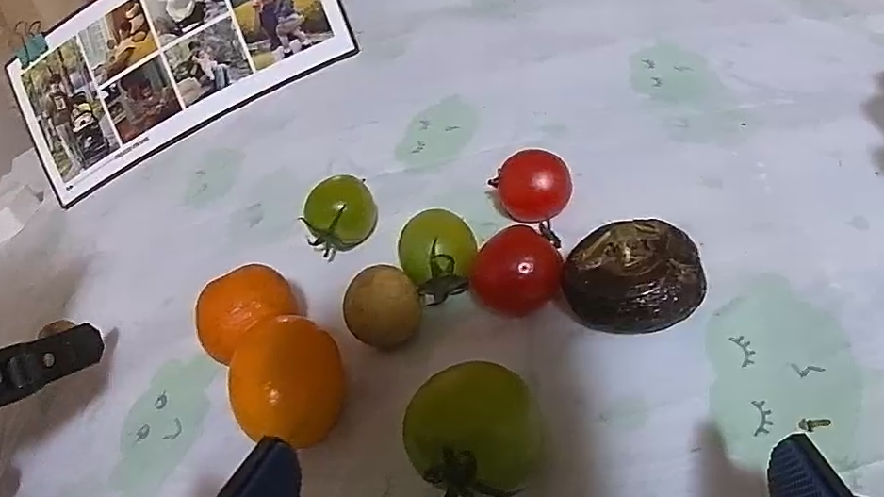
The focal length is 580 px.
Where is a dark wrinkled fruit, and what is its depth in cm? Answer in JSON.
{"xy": [631, 276], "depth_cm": 16.0}
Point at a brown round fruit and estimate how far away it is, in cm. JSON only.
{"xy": [381, 306], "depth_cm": 17.6}
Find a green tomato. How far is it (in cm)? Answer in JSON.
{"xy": [475, 421], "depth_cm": 12.9}
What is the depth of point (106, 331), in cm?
23.6
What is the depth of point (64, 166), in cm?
36.5
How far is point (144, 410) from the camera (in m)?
0.19
